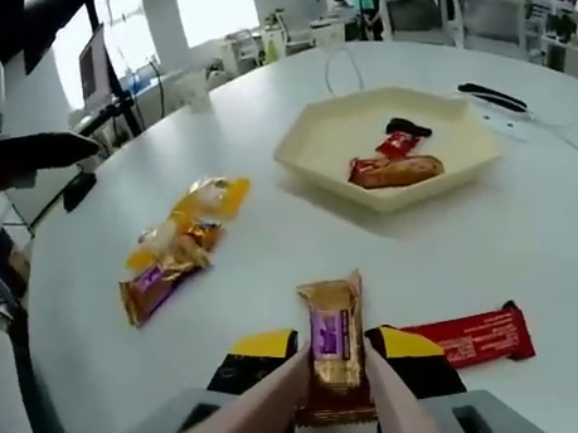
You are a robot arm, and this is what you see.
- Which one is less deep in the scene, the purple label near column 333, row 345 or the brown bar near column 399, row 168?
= purple label
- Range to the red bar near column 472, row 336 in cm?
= 9.7
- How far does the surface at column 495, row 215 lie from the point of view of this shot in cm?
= 15.4
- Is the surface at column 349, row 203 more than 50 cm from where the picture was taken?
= no
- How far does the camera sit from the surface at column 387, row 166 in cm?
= 19.8
